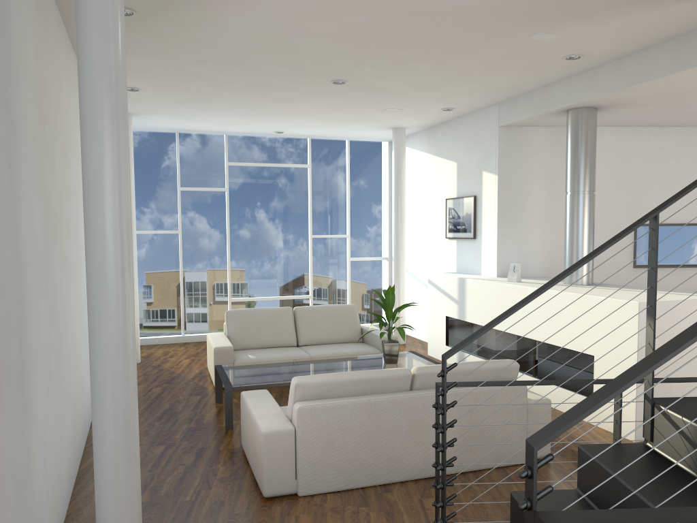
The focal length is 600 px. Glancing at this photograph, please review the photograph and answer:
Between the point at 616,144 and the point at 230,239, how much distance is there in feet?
13.9

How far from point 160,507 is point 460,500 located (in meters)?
1.40

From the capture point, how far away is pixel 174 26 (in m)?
3.32

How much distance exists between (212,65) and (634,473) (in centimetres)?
353

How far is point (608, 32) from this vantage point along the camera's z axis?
3.48 m

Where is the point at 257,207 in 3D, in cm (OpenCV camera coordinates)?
(-109, -84, 723)

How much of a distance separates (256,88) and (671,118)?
3454mm

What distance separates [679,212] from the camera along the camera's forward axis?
5.55 m

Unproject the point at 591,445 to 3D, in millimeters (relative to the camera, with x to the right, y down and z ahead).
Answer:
(876, 603, 2172)

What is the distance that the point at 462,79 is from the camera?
453 centimetres

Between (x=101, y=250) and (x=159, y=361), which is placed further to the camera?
(x=159, y=361)

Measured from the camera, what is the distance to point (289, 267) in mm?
7409

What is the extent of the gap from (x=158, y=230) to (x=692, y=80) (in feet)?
17.6

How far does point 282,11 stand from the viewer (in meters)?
3.11

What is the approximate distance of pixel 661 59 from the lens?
3691 mm

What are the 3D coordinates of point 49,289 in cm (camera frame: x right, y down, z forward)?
(-123, 5, 248)

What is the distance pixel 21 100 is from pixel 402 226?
4986 millimetres

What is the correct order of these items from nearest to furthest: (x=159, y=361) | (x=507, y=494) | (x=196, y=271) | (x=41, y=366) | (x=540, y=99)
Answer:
(x=41, y=366), (x=507, y=494), (x=540, y=99), (x=159, y=361), (x=196, y=271)

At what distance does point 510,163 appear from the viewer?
5.44 meters

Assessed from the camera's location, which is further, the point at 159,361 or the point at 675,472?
the point at 159,361

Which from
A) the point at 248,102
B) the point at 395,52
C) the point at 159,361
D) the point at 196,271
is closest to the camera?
the point at 395,52

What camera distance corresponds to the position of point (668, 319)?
3633 millimetres
